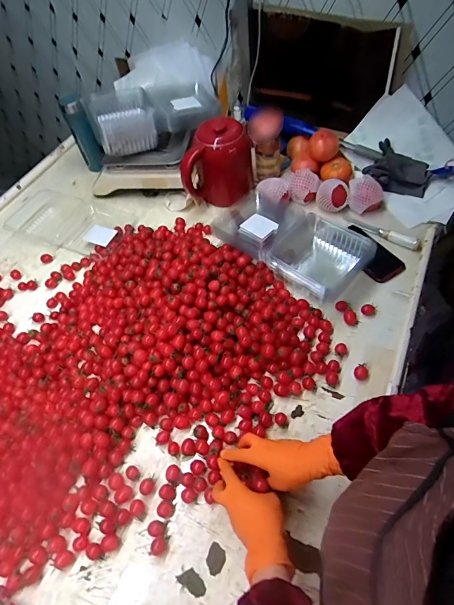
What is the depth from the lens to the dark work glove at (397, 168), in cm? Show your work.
Edges: (370, 164), (423, 197)
Physical span across the line of sight: about 16.1 cm
Span in the image = sqrt((423 - 370)^2 + (197 - 164)^2) = 62 px
Focal length: about 370 px
Distance = focal length * physical span / span in the image = 370 * 16.1 / 62 = 96.1 cm
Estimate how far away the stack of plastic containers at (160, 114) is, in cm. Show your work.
Edges: (95, 127), (218, 101)
Physical span across the line of sight: about 36.5 cm
Span in the image = sqrt((218 - 95)^2 + (127 - 101)^2) = 126 px
Distance = focal length * physical span / span in the image = 370 * 36.5 / 126 = 107.2 cm
